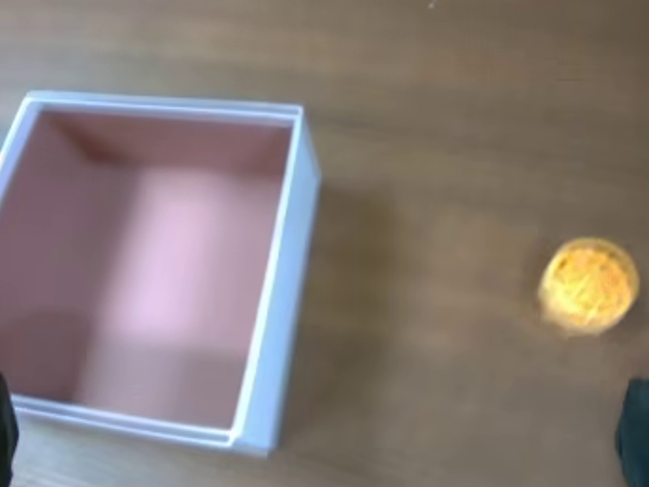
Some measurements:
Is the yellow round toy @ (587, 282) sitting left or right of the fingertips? right
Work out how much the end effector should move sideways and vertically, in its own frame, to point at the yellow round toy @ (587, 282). right 160 millimeters; down 139 millimeters
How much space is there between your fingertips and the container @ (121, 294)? 365 millimeters
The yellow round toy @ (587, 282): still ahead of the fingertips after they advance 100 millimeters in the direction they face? yes
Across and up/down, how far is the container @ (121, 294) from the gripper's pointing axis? left 143 millimeters; down 180 millimeters
